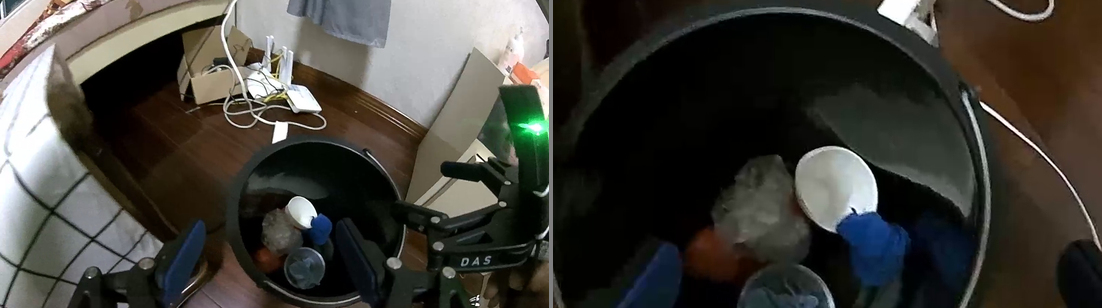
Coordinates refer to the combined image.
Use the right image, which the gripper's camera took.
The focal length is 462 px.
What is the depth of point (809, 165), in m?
0.367
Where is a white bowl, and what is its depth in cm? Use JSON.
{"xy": [835, 188], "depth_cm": 37.3}
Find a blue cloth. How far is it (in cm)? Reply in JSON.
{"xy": [878, 249], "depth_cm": 35.7}
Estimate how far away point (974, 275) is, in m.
0.179
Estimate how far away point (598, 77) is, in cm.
24.0
